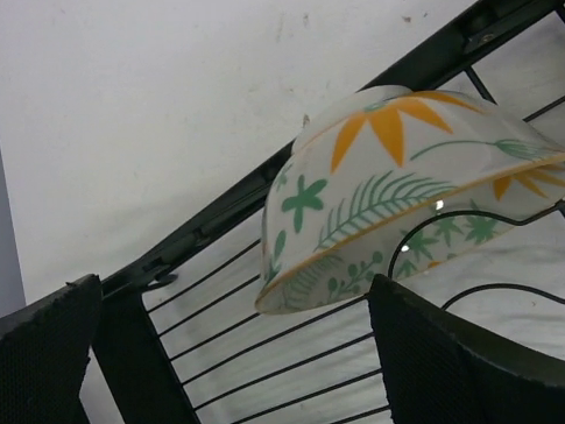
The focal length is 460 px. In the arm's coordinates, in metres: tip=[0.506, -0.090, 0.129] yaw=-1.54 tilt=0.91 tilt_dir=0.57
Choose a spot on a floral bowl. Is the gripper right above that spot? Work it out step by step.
Floral bowl: at (386, 164)
Spot straight below the gripper: (298, 279)
Error right in the picture ≈ 0.049 m
Error up in the picture ≈ 0.044 m
Picture right, in the arm's axes = (cos(yaw), sin(yaw)) = (cos(-1.54), sin(-1.54)) = (0.031, -1.000)
Picture up, in the arm's axes = (-sin(yaw), cos(yaw)) = (1.000, 0.031)
Move = error right × picture right + error up × picture up = 0.049 × (0.031, -1.000) + 0.044 × (1.000, 0.031) = (0.046, -0.048) m
Target = tip + move = (0.506, -0.090) + (0.046, -0.048) = (0.552, -0.138) m
Distance to move = √(0.046² + (-0.048)²) = 0.066 m
Lined up (within 0.02 m)? 0.066 ≥ 0.02, so no
